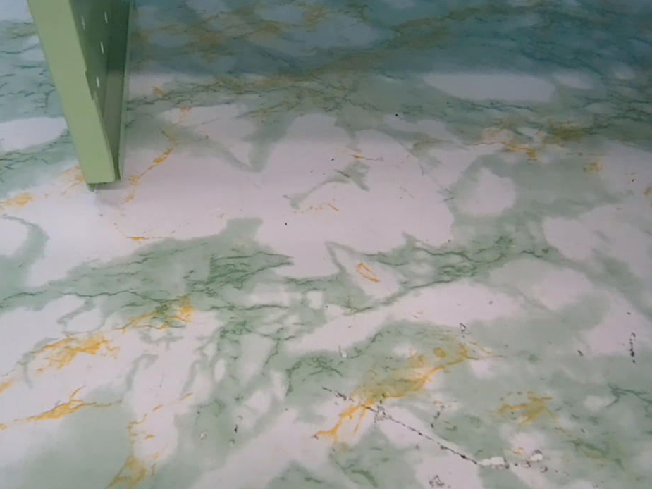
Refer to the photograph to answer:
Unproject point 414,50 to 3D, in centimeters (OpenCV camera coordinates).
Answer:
(5.6, -12.0, 34.0)

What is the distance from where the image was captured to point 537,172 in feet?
0.930

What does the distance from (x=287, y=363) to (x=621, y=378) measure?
13.9 cm

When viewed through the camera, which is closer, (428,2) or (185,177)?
(185,177)

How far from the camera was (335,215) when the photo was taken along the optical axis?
0.238 m

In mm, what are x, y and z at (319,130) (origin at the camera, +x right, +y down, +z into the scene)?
(-5, -60, 275)

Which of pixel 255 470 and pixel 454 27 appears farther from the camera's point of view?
pixel 454 27

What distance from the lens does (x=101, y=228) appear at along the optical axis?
0.682ft

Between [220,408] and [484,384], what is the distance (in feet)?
0.345

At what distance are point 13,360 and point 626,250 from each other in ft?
0.931

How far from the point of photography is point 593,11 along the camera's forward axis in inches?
16.26

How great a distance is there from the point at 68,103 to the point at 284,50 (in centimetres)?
17.3

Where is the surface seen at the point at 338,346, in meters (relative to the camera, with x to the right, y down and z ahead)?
(0.004, 0.039, 0.195)

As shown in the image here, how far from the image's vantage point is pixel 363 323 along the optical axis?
0.670 ft

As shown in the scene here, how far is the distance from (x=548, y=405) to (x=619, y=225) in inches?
4.58

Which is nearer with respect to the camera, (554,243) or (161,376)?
(161,376)

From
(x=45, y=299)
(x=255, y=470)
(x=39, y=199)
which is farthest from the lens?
(x=39, y=199)

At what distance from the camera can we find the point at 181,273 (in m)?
0.202

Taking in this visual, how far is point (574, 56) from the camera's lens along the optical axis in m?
0.366

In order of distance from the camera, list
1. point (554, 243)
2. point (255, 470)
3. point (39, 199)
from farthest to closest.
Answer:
point (554, 243)
point (39, 199)
point (255, 470)

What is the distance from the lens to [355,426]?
177 millimetres

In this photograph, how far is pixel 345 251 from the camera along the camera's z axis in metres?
0.226

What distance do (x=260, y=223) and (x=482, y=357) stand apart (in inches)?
4.40
